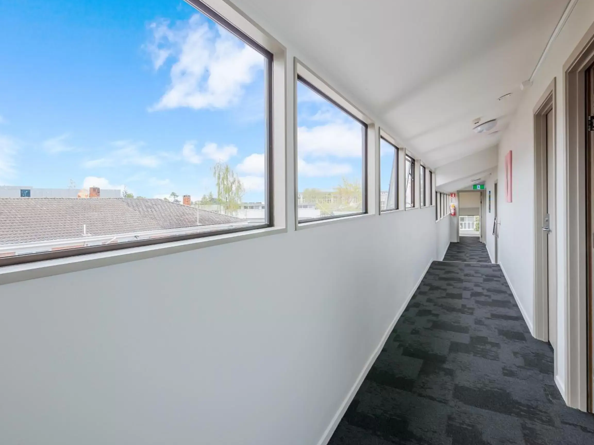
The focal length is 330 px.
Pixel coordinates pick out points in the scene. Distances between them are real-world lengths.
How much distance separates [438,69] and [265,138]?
159 centimetres

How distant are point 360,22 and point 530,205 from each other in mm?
3115

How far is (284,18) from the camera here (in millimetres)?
1471

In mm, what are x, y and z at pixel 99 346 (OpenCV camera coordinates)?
(-502, 314, 802)

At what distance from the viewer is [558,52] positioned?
2.49 m

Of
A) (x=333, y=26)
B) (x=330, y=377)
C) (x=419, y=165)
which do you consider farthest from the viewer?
(x=419, y=165)

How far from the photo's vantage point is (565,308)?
8.07 feet

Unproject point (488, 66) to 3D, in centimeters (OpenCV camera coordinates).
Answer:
(152, -126, 280)

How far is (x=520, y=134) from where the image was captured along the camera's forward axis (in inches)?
179

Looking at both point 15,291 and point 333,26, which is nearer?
point 15,291

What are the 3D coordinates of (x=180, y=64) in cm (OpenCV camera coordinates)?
(-43, -57, 114)

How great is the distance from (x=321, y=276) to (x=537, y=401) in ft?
6.16

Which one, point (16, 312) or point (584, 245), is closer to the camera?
point (16, 312)

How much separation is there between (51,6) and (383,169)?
353cm

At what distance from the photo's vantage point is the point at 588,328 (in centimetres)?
240

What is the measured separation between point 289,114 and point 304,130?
0.40 metres

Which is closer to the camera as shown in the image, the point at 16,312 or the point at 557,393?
the point at 16,312

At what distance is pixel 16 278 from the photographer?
2.06ft

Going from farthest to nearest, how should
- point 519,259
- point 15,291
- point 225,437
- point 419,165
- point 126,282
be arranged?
point 419,165, point 519,259, point 225,437, point 126,282, point 15,291

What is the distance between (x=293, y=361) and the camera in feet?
5.71

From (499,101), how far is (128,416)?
459 centimetres

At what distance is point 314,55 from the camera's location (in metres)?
1.87

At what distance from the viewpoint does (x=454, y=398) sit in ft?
8.45
